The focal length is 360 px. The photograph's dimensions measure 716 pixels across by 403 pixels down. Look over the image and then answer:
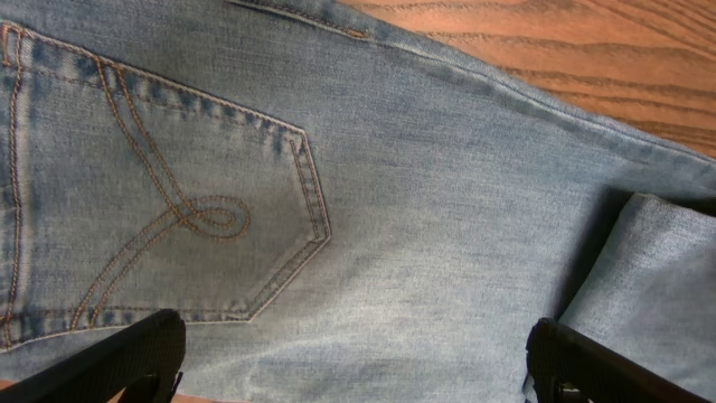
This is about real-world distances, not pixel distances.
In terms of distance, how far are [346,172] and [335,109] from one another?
1.34 inches

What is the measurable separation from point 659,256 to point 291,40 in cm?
26.1

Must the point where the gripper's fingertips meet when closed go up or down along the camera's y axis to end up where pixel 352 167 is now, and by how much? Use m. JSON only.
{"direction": "up", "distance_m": 0.053}

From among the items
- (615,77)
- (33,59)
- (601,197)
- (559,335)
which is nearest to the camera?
(559,335)

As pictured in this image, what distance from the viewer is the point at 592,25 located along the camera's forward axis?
0.188 m

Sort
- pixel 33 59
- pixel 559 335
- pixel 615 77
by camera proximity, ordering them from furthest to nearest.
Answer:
pixel 615 77, pixel 33 59, pixel 559 335

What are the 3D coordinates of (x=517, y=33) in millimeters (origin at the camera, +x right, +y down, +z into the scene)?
(81, -87, 185)

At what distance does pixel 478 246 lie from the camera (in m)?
0.223

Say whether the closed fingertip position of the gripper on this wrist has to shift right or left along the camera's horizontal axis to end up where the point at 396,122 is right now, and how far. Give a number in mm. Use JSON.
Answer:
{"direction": "right", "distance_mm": 20}

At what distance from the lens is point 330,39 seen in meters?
0.174

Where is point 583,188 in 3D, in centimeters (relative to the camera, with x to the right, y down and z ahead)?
(13.7, -0.9, 22.0)

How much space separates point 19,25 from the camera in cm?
15.5

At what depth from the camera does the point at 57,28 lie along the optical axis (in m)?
0.157

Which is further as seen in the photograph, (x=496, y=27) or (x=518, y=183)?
(x=518, y=183)

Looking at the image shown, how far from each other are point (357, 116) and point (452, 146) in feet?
0.181

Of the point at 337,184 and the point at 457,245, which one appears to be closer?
the point at 337,184

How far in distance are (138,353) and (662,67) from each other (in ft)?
0.894

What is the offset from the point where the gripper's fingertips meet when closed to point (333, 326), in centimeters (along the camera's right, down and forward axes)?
(-1.5, 4.4, 13.3)

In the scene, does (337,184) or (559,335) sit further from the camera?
(337,184)

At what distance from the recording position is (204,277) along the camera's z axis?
0.674 ft

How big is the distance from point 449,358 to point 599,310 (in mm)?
109

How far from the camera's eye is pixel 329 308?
22.3 cm

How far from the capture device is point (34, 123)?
0.552 ft

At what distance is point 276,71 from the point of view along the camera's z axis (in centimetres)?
17.5

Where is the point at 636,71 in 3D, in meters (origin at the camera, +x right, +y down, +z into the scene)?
(0.154, -0.073, 0.200)

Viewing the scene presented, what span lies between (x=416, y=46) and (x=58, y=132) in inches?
6.98

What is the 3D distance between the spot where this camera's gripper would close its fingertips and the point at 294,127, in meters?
0.119
